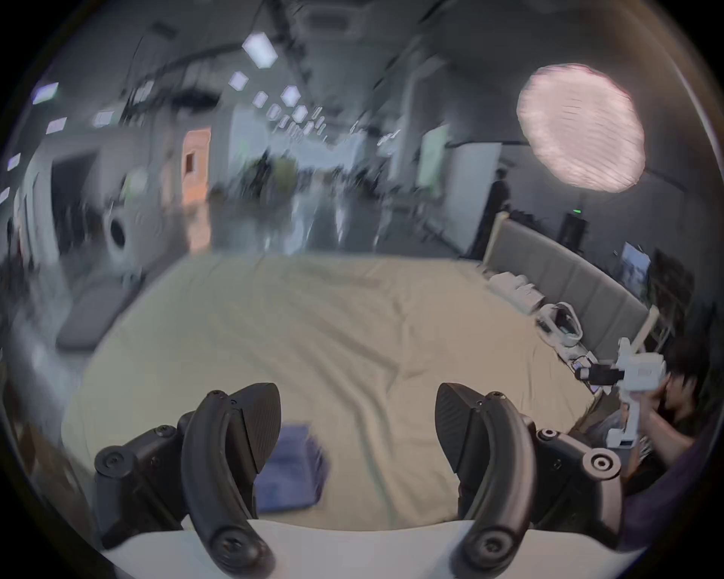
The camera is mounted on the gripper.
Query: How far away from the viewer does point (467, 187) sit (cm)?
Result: 294.3 centimeters.
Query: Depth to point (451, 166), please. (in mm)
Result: 3393 millimeters.
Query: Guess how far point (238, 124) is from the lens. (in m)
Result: 4.656 meters.
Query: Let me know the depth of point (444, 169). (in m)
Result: 3.685 meters.
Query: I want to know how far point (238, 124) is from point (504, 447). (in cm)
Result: 804.4 centimeters.
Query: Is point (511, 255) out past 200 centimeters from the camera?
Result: Nope.
